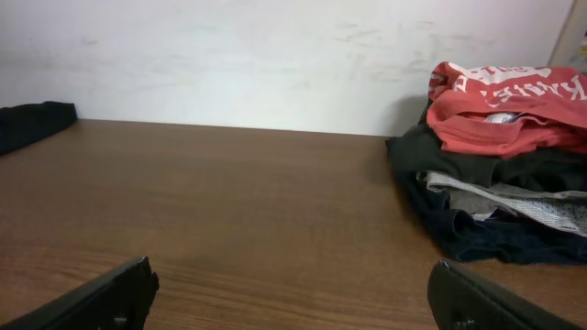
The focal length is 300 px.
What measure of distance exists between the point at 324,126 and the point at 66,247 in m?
0.47

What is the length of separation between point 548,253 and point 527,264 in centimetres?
2.3

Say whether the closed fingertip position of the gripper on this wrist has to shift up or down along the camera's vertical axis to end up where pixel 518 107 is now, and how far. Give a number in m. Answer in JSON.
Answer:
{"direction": "up", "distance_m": 0.099}

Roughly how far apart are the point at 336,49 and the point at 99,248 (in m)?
0.48

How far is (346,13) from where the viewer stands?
1.685 ft

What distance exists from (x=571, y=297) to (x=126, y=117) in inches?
31.79

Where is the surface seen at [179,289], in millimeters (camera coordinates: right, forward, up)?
(-110, 291, -123)

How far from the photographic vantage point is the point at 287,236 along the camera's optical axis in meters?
0.36

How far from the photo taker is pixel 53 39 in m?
0.63

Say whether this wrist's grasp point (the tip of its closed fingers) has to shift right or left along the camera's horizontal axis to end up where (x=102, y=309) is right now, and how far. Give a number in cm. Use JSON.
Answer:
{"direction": "left", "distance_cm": 4.5}

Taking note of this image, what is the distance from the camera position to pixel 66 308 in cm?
6.1

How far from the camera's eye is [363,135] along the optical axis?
0.62 m

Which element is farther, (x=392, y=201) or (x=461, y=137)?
(x=392, y=201)

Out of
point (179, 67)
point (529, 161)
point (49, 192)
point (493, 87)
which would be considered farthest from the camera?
point (179, 67)

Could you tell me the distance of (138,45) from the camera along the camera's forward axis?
602 mm

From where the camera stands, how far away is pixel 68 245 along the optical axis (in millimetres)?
346

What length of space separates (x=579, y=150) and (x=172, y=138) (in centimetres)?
62.2

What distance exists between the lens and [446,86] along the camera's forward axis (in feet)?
1.40

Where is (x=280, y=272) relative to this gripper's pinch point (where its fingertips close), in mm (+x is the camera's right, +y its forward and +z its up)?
(-11, 214, -78)

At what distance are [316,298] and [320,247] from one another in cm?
6.8

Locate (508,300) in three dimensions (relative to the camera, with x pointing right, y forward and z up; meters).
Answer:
(0.048, 0.066, -0.030)

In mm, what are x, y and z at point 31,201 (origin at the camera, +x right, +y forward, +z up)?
(-371, 421, -53)

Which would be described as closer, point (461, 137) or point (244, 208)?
point (461, 137)

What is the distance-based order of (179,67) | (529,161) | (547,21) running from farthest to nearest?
(179,67)
(547,21)
(529,161)

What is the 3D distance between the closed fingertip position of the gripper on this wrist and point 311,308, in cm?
20.4

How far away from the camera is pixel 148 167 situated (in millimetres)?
507

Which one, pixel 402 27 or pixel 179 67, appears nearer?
pixel 402 27
